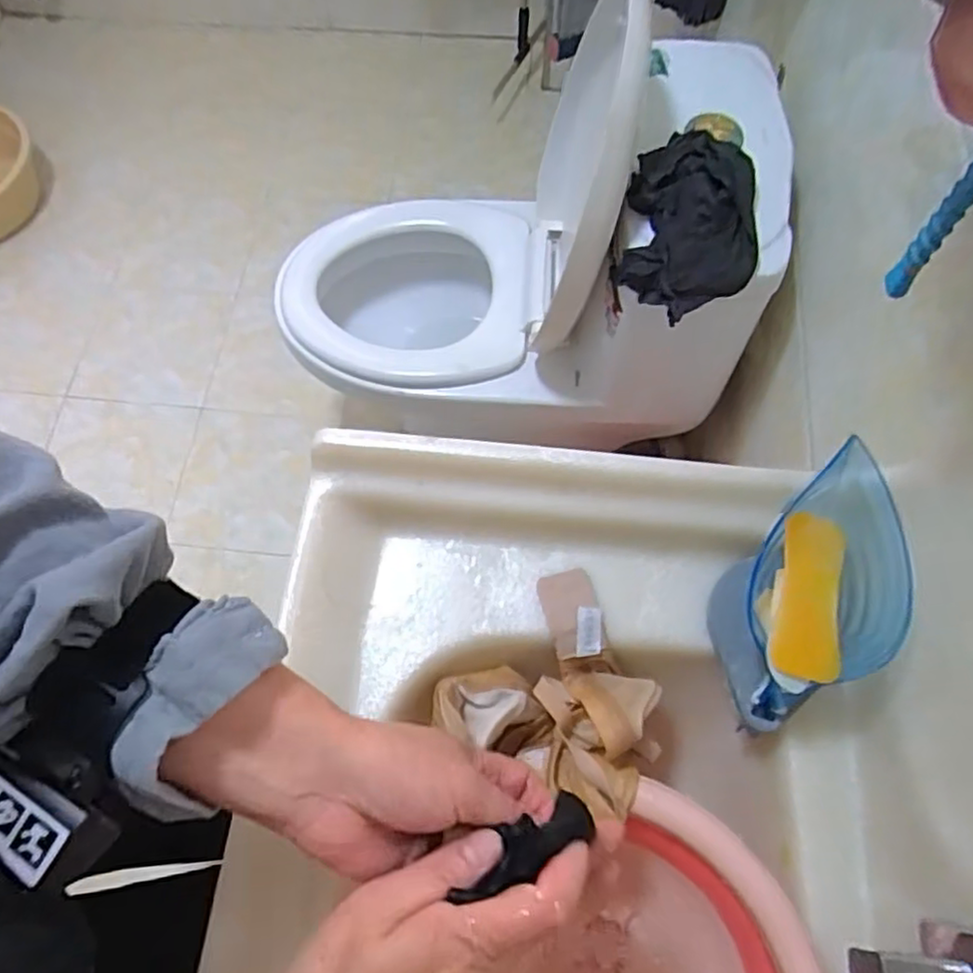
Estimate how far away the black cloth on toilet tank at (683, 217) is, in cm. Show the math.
Endpoints: (675, 133), (675, 325)
Physical size: about 21.2 cm
Apparent size = 325 - 133 = 192 px
Focal length: about 700 px
Depth = focal length * physical size / apparent size = 700 * 21.2 / 192 = 77.3 cm
